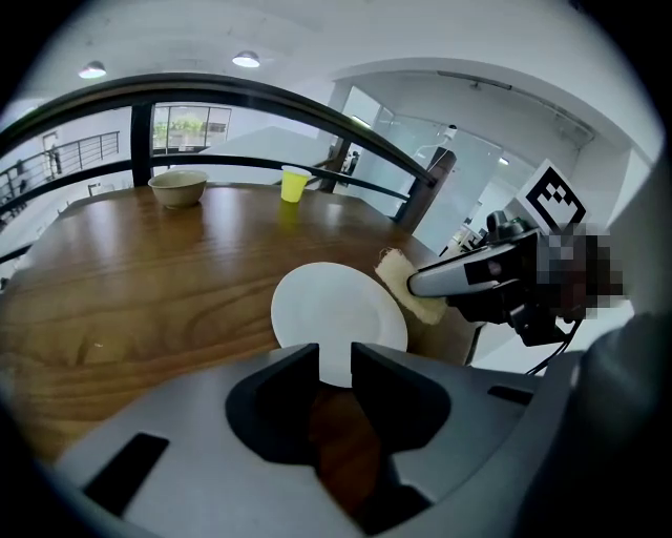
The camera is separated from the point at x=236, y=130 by 312.3 centimeters.
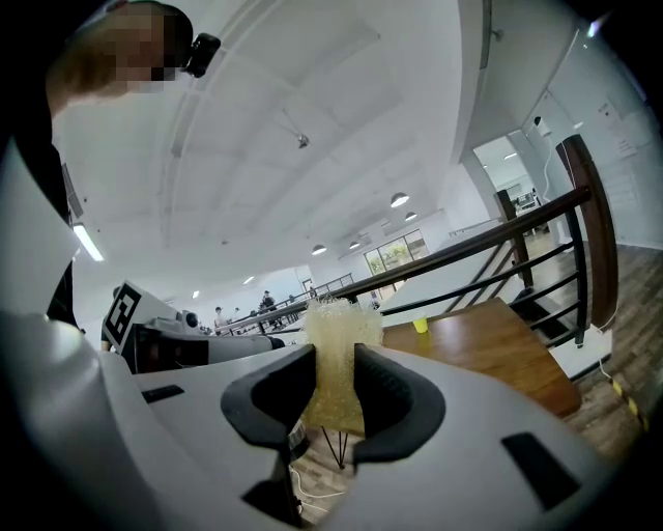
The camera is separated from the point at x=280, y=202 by 391.5 centimeters.
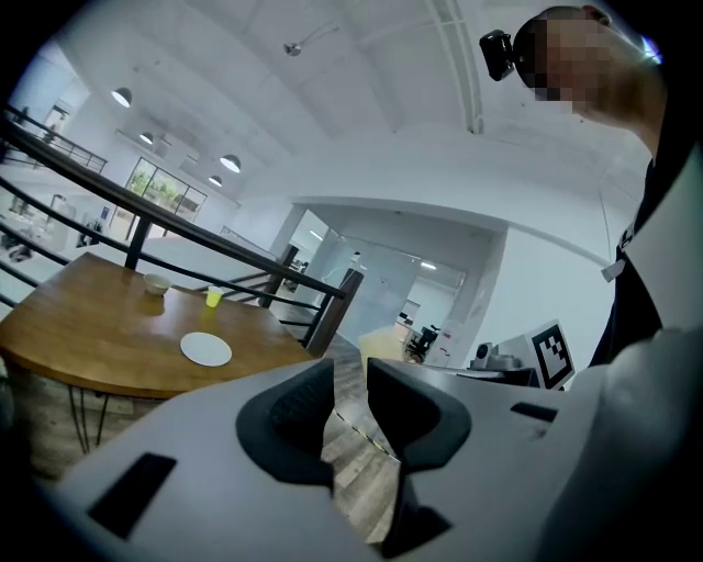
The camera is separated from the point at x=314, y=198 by 278.8 centimeters.
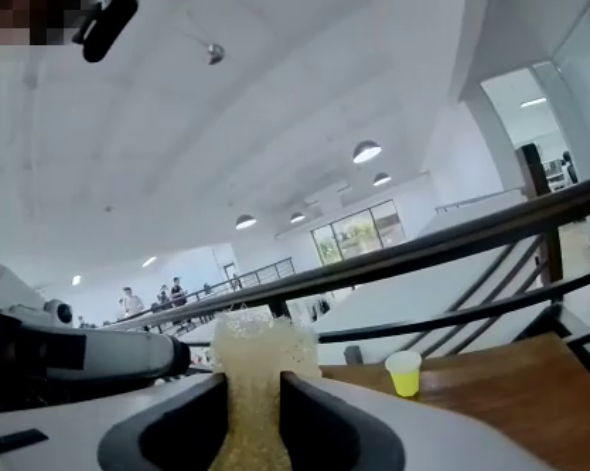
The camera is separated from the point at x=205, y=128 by 326.1 centimeters.
